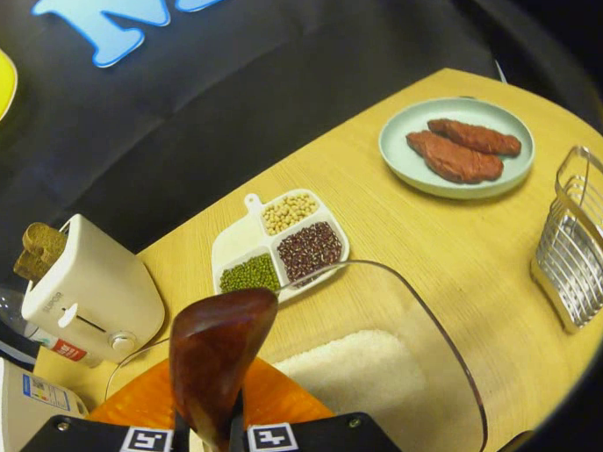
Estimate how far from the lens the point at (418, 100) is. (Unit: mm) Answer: roughly 447 millimeters
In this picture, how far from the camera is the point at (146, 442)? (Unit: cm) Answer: roughly 4.9 centimeters
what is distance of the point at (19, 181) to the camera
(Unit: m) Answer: roughly 0.351 meters
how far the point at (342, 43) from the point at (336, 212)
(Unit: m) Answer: roughly 0.427 meters
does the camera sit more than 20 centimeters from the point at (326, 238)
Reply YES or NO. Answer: YES
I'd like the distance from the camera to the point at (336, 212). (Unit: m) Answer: roughly 0.345 meters
